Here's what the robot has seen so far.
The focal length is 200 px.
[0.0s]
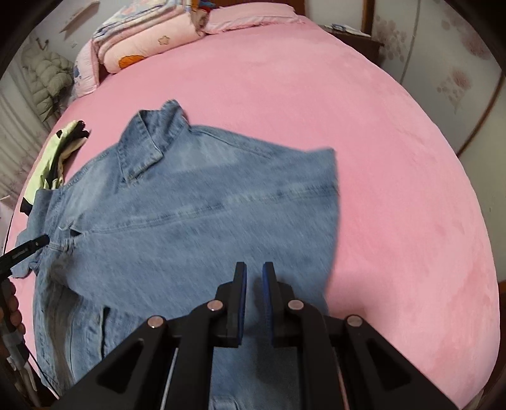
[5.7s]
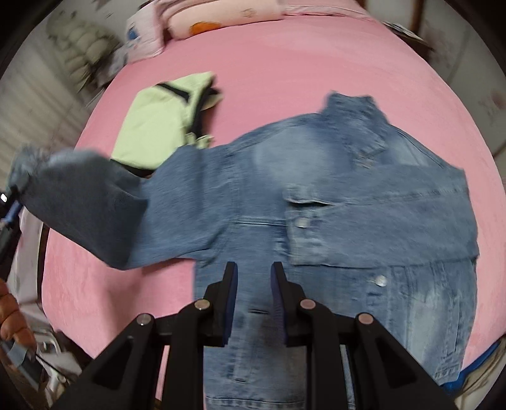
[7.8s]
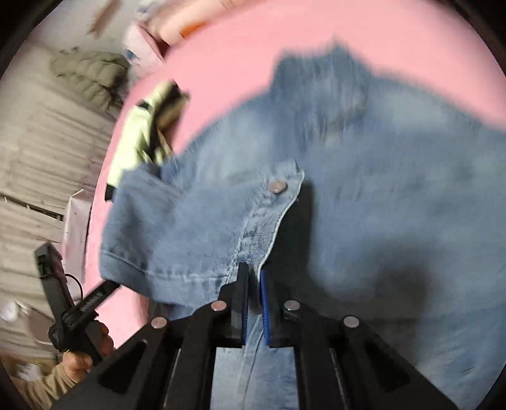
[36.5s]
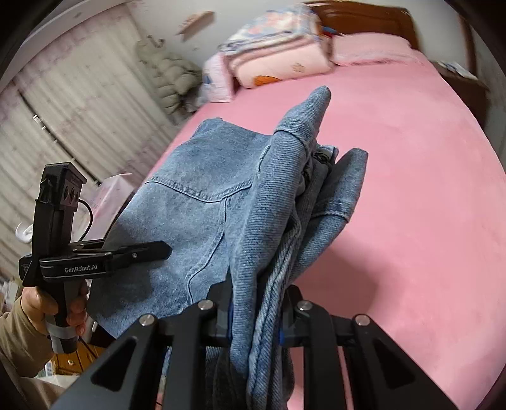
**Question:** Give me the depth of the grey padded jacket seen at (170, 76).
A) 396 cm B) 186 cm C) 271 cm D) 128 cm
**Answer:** D

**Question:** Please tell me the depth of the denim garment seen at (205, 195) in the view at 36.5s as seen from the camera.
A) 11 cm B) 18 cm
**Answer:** B

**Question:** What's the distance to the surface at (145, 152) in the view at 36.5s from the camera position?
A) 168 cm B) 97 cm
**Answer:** A

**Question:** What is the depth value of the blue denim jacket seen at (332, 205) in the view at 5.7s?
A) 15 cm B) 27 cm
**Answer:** B

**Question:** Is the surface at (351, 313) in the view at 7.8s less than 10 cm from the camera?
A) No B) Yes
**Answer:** A

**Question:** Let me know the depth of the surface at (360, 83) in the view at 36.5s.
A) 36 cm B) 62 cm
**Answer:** B

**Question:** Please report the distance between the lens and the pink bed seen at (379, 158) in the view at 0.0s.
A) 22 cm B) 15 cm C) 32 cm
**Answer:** A

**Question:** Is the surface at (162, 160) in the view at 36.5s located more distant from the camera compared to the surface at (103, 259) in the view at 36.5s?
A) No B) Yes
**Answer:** B

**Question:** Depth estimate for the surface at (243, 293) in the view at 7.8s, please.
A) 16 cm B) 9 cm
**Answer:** B

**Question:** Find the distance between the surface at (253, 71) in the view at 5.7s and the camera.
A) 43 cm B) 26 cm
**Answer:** A

